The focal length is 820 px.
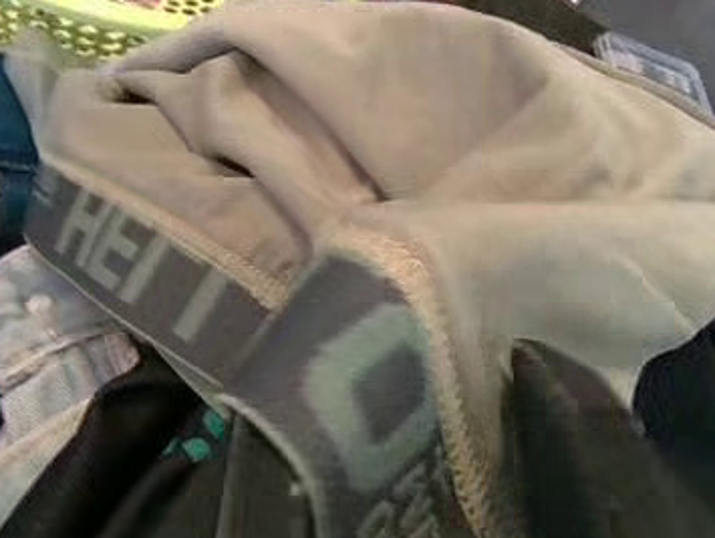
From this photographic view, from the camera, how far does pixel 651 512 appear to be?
7.4 cm

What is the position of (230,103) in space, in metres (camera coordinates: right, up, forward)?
(-0.024, 0.031, 0.153)

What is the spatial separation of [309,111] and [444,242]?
6.3cm

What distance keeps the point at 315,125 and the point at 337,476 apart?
80 millimetres

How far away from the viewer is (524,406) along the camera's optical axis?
0.308 ft

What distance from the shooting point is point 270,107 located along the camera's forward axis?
153 millimetres

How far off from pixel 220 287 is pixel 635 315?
69 millimetres

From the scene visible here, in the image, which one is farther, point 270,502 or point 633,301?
point 633,301

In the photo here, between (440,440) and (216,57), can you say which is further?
(216,57)

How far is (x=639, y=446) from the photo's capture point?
0.274 feet

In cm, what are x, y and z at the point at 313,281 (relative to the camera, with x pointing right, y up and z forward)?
(-0.5, -0.1, 9.4)

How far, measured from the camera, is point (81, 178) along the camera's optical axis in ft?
0.55

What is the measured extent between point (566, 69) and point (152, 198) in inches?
3.27

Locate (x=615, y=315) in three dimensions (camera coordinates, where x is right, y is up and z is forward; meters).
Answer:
(0.039, -0.007, 0.121)

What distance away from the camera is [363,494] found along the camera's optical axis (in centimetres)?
8.8

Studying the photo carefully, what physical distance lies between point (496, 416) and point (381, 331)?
2.2 centimetres

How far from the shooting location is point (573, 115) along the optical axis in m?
0.15

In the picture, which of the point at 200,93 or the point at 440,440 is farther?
the point at 200,93

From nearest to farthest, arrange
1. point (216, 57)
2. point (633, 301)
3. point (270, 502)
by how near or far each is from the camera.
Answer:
point (270, 502) → point (633, 301) → point (216, 57)

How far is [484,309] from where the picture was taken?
9.8 centimetres

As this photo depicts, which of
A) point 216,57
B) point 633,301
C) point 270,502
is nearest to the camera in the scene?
point 270,502

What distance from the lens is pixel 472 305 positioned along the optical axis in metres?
0.10
